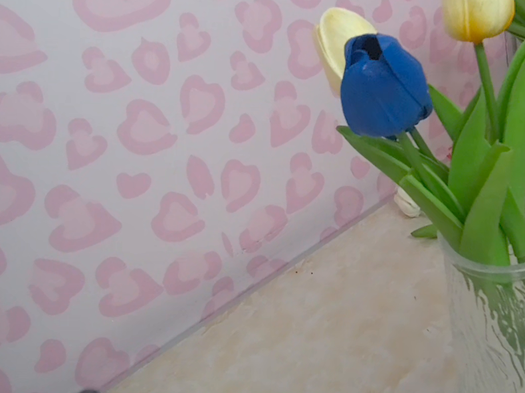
(1) If every pixel's y were replaced by height minus y, which side would the yellow tulip at (478, 7) land on, left or right?
A) right
B) left
Solution: A
(2) Panning a tight window horizontally from the blue tulip at (385, 99) toward the yellow tulip at (478, 7): is that a pan to the left or right?
A) right
B) left
Solution: A
(3) Suppose the robot wants the blue tulip at (385, 99) to leave its view as fast as possible. Should it rotate the camera left or right?
A) right
B) left
Solution: B
